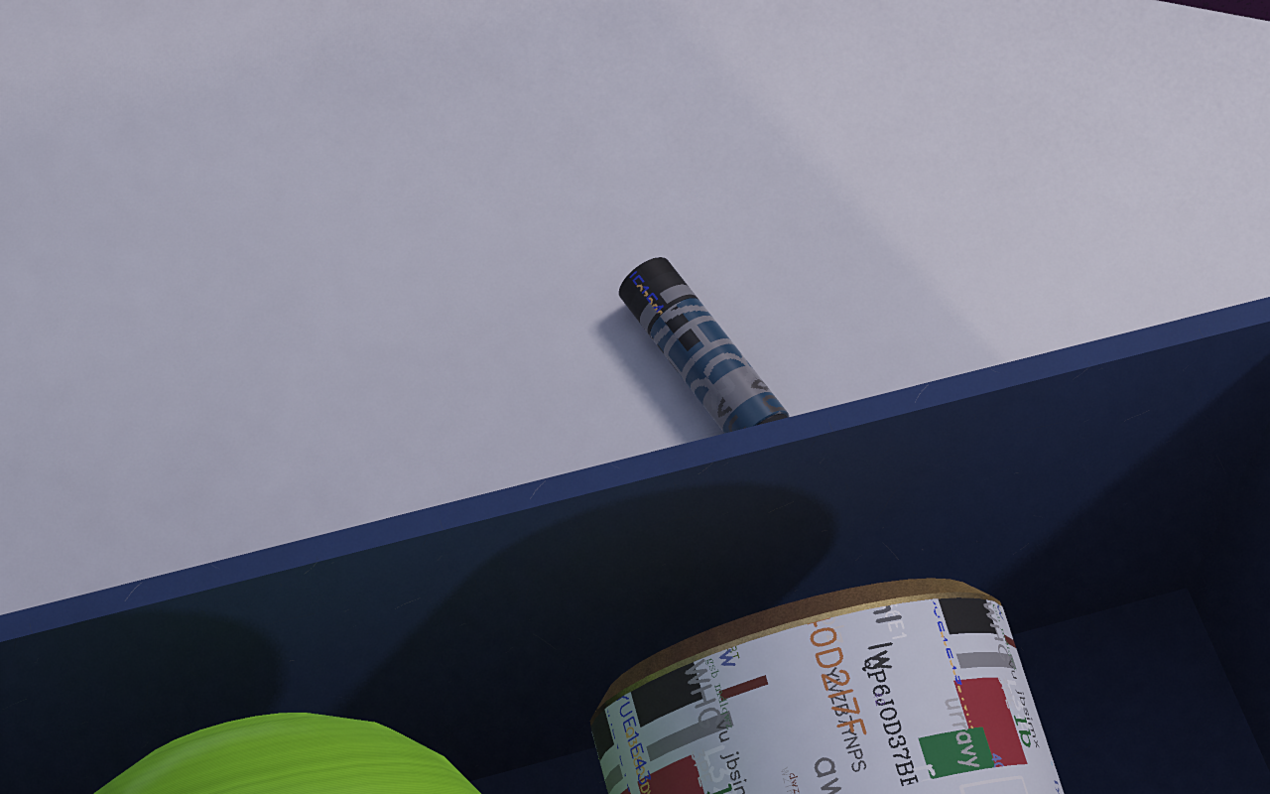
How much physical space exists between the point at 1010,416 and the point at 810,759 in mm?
91

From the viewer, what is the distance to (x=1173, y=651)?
1.769 ft

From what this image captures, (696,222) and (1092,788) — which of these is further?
(696,222)

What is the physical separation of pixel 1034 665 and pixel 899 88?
6.29 inches

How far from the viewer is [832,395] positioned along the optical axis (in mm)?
573

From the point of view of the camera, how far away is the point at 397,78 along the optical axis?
2.024 ft

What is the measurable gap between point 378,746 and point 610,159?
0.256 m

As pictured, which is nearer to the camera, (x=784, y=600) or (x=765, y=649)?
(x=765, y=649)

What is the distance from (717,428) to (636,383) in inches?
0.87

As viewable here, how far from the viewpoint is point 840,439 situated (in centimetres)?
43.4

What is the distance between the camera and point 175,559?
1.801 feet

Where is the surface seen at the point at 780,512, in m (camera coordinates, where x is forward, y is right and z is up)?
(0.453, 0.027, -0.021)

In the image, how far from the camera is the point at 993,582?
1.678 ft

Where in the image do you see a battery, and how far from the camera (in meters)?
(698, 347), 0.563 meters

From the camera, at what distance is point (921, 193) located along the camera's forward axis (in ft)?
1.977

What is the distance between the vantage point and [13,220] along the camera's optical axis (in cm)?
59.3

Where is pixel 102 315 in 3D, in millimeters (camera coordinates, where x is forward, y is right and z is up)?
(581, -125, 19)

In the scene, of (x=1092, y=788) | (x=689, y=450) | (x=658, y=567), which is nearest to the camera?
(x=689, y=450)
